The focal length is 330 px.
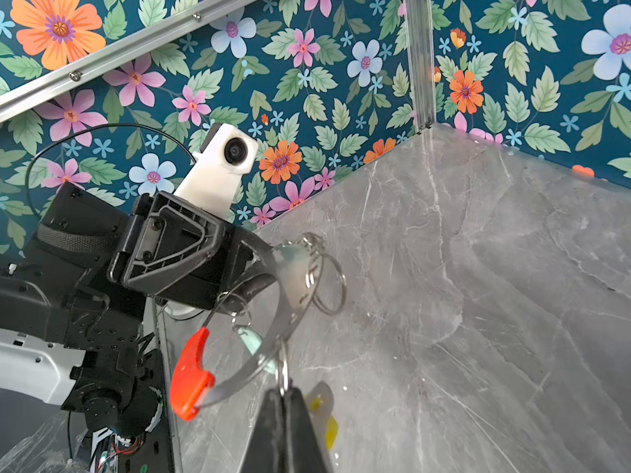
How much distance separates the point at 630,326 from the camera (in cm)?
40.0

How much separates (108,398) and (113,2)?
0.536 m

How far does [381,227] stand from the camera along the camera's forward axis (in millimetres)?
608

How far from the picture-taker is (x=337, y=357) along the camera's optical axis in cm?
45.9

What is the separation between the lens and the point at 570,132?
0.578 meters

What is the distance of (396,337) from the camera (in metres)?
0.458

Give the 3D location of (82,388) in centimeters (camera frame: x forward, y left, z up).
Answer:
(34.7, 26.0, -15.9)

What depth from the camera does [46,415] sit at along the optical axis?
50.4 centimetres

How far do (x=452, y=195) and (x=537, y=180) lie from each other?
129mm

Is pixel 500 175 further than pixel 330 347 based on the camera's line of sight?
Yes

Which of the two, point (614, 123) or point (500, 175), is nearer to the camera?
point (614, 123)

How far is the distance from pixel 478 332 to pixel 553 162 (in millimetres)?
376

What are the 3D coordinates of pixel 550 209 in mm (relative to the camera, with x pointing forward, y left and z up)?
(538, -354, 41)

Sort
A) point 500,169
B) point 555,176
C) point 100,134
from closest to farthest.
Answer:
point 100,134, point 555,176, point 500,169

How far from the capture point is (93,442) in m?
0.443

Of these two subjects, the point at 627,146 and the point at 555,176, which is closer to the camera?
the point at 627,146

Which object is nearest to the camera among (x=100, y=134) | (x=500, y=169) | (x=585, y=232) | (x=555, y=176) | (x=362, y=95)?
(x=585, y=232)

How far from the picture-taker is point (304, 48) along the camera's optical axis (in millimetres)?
640

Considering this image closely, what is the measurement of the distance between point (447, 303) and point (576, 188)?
28.5 cm

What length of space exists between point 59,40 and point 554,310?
775 millimetres

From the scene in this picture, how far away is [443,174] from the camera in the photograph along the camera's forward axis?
66.2 centimetres

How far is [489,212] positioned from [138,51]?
620 millimetres

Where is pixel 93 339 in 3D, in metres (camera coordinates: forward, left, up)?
(0.297, 0.213, -0.092)
